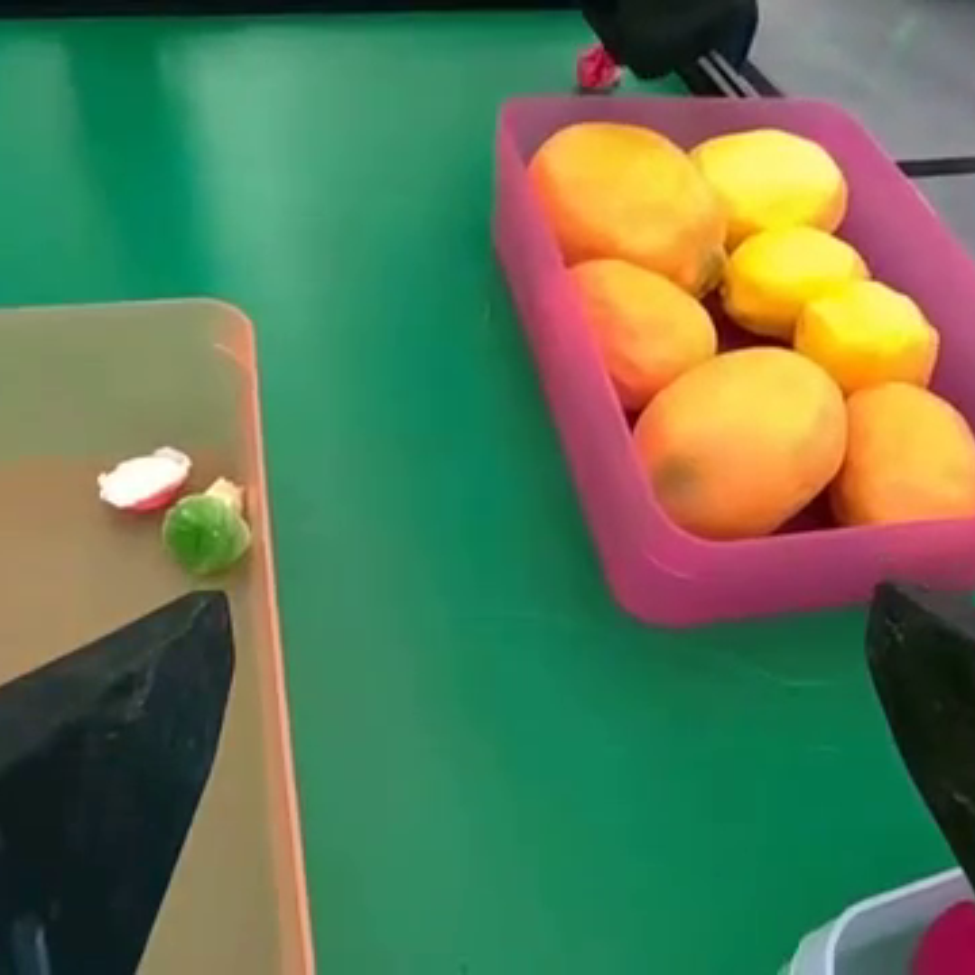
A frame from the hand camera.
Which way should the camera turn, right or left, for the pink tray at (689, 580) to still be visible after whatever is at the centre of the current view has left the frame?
right
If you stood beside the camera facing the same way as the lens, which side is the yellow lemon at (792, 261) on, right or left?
right
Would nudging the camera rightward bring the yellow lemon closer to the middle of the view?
yes
